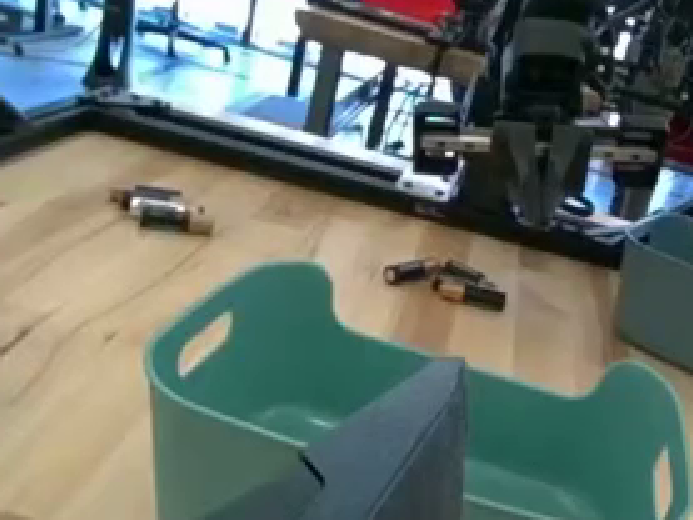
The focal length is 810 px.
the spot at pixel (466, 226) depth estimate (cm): 72
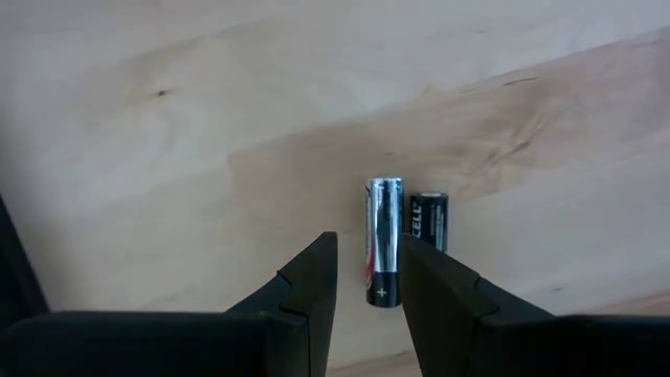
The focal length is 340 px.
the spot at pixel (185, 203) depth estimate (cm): 13
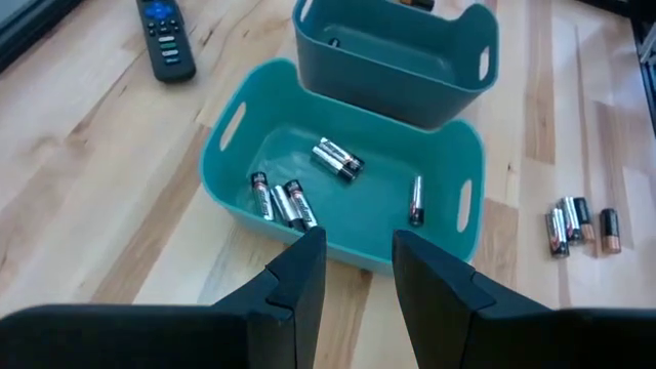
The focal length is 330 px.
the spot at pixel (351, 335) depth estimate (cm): 27
